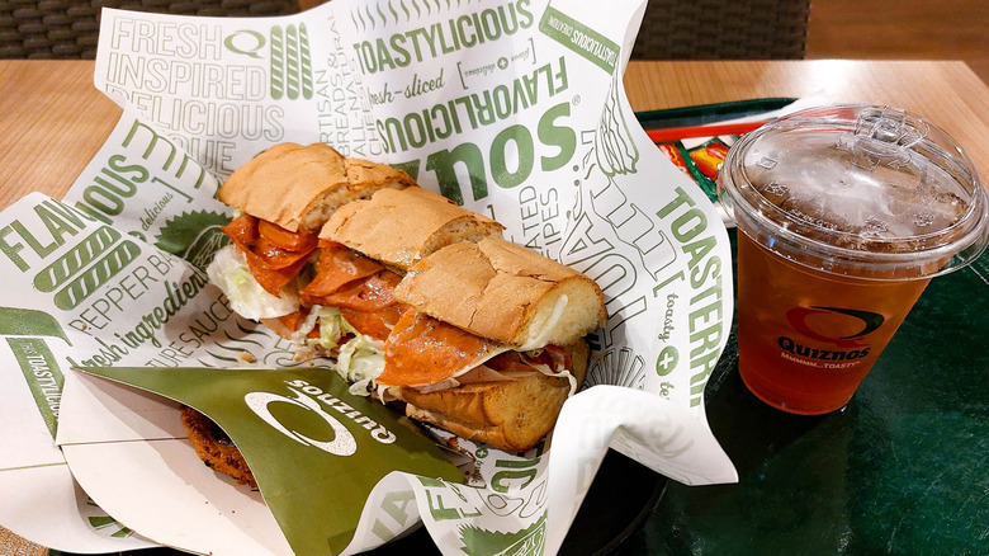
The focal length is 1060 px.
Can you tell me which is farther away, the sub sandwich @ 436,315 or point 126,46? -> That's point 126,46.
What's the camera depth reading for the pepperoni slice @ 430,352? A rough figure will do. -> Around 51 centimeters.
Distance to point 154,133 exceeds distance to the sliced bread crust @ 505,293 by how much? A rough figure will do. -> That's about 11 centimeters.
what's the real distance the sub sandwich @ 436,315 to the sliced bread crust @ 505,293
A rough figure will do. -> approx 4 centimeters
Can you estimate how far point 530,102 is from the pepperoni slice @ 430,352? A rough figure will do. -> They're about 14 centimeters apart.
